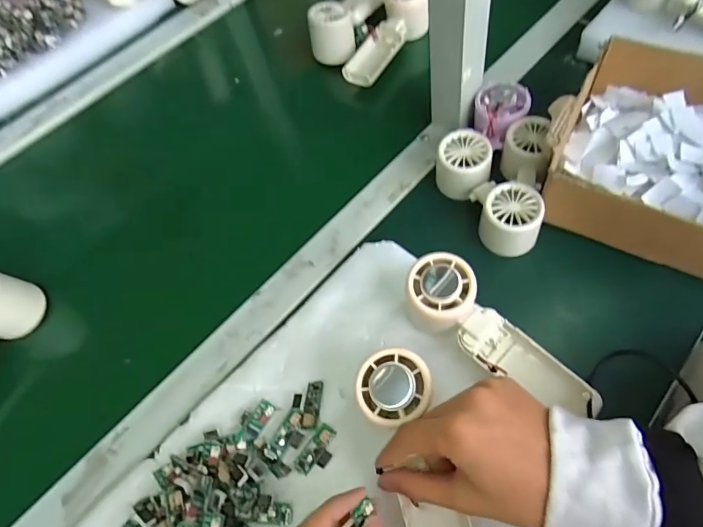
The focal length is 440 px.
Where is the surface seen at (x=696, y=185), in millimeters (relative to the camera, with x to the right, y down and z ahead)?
(319, -72, 378)

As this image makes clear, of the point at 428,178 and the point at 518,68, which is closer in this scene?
the point at 428,178

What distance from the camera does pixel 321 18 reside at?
552 mm

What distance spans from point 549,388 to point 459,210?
8.11 inches

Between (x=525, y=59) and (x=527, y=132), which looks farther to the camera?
(x=525, y=59)

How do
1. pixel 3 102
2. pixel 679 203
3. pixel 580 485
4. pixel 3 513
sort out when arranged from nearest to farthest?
pixel 580 485 < pixel 679 203 < pixel 3 513 < pixel 3 102

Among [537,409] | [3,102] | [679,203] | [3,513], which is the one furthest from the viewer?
[3,102]

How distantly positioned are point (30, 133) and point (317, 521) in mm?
609

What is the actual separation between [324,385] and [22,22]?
2.038 ft

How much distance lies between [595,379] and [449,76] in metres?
0.311

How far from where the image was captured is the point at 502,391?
27.3 centimetres

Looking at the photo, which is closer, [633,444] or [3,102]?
[633,444]

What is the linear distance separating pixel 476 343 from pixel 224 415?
21.5 cm

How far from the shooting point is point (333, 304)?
0.413 m

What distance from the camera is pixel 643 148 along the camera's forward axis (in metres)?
0.399

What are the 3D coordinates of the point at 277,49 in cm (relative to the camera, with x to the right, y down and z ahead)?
(-12.1, -36.5, 77.5)

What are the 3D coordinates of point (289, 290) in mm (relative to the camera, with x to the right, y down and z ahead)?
(-57, 26, 437)

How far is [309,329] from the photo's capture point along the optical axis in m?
0.406

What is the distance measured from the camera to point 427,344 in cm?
38.5

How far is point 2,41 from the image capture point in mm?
622

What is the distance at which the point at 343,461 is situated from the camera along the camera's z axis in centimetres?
34.6

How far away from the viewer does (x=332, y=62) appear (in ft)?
1.887

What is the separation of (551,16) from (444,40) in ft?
0.819
